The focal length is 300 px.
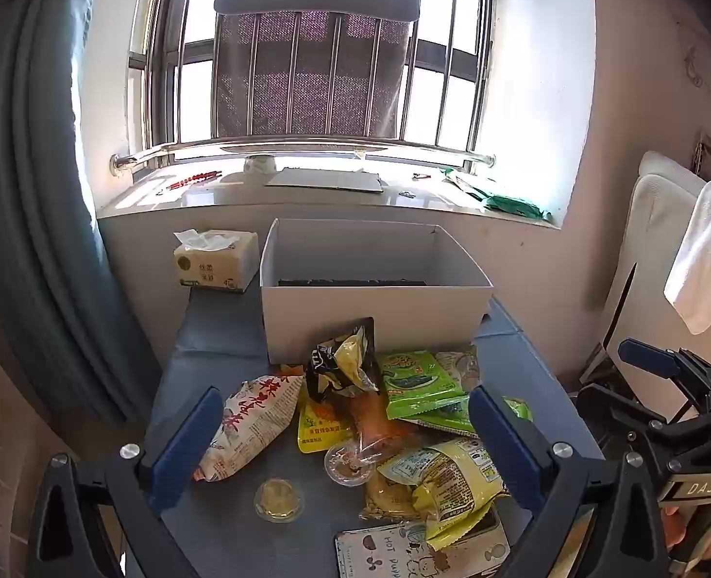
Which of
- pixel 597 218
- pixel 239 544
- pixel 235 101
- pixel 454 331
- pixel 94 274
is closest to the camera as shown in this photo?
pixel 239 544

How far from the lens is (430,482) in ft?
0.683

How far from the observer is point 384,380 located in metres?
0.300

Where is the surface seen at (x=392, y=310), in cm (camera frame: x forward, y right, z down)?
(35.4, 4.4, 2.6)

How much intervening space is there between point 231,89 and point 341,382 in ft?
3.112

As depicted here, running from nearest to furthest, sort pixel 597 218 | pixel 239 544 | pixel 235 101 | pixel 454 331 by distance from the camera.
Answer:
pixel 239 544, pixel 454 331, pixel 597 218, pixel 235 101

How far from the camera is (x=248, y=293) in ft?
1.609

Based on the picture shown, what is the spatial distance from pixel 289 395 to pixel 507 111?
3.645ft

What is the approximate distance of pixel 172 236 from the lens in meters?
0.532

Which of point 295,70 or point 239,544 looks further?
point 295,70

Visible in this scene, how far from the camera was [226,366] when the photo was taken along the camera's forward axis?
1.158ft

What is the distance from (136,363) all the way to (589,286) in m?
1.430

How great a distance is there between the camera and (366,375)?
29.6cm

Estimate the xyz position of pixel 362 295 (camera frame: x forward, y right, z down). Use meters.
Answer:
(0.334, 0.007, 0.007)

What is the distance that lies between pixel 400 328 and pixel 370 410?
0.405 feet

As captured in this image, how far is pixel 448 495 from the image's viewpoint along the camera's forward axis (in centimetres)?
19.2

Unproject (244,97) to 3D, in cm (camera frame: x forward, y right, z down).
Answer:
(76.8, -35.2, -62.1)

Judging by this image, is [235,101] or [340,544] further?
[235,101]

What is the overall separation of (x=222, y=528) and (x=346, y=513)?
0.389 ft

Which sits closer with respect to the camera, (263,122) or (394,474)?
(394,474)

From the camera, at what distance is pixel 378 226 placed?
0.504 m

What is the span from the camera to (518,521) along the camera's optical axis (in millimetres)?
206

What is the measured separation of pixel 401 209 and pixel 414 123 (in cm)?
51.6
